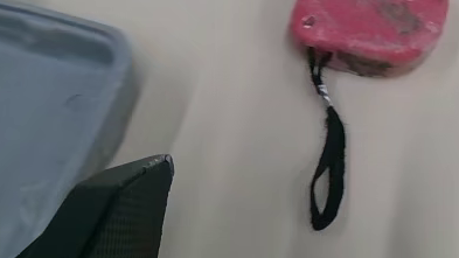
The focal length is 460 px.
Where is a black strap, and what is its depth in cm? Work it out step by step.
Location: (332, 158)
Edges: (326, 52), (328, 225)
Span in pixels = sqrt((328 - 326)^2 + (225 - 52)^2) = 173 px
Real span ≈ 6.4 cm
Distance = focal length * real span / span in pixels = 460 * 6.4 / 173 = 17.0 cm
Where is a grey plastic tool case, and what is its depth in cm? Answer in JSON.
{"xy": [22, 89], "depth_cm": 15.9}
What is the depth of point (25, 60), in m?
0.164
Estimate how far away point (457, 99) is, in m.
0.177
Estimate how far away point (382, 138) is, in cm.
16.8
